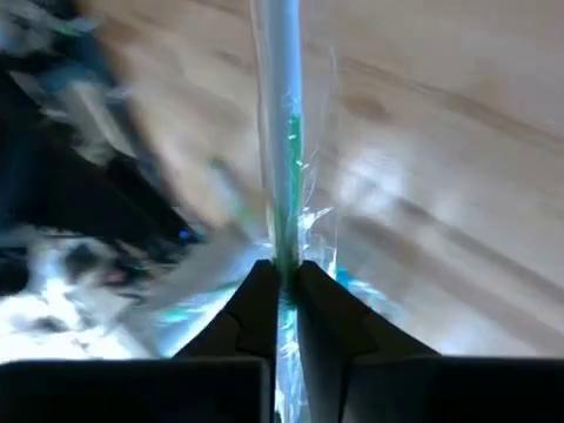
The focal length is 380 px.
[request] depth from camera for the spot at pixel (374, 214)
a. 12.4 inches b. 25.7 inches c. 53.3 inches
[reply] a
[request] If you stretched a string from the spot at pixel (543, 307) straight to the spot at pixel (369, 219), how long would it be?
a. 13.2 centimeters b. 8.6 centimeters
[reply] a
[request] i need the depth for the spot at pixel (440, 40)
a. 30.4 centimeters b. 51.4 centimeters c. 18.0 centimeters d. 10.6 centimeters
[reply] c
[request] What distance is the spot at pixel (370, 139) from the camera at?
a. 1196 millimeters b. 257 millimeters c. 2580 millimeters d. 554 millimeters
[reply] b
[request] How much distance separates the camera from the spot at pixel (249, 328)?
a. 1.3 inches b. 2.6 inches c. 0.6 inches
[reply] b
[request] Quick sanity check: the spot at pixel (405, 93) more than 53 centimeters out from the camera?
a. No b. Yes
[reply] a
